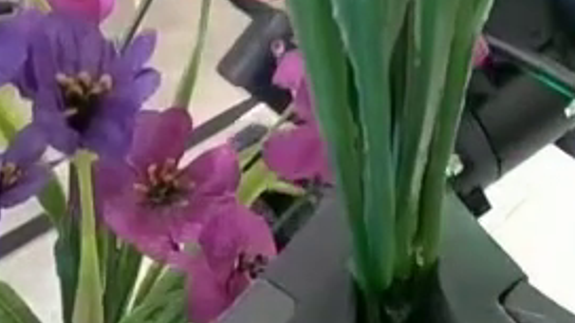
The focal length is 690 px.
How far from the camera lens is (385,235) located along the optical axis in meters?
0.08

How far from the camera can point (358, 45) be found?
0.07 m

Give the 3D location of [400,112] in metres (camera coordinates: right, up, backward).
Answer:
(0.012, 0.005, -0.075)

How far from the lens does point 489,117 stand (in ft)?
0.89

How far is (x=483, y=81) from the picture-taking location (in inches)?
10.60

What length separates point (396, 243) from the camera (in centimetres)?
8.1

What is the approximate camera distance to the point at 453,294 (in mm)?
72

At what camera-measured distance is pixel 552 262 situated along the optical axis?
0.49 meters

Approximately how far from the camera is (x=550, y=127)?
0.28 metres

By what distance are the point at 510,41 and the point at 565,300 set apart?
10.66 inches

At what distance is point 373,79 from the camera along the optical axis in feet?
0.24

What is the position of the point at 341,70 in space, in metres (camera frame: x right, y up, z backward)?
(0.006, 0.010, -0.074)

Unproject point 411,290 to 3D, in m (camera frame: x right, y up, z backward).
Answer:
(0.014, -0.015, -0.080)
